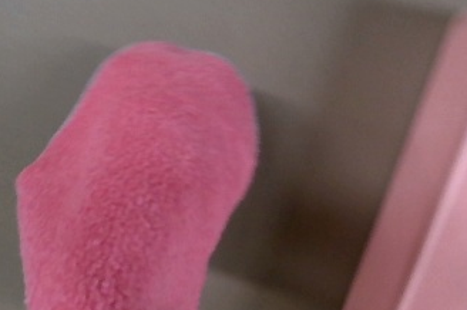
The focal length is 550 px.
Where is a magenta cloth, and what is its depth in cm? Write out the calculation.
Position in the image: (130, 195)
Opposite edges: (21, 243), (204, 278)
Apparent span = sqrt((204 - 21)**2 + (278 - 243)**2) = 186 px
True span ~ 6.1 cm
Distance = focal length * true span / apparent span = 550 * 6.1 / 186 = 18.0 cm
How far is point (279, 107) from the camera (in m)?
0.339
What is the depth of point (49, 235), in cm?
16.8
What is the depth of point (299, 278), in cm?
35.8
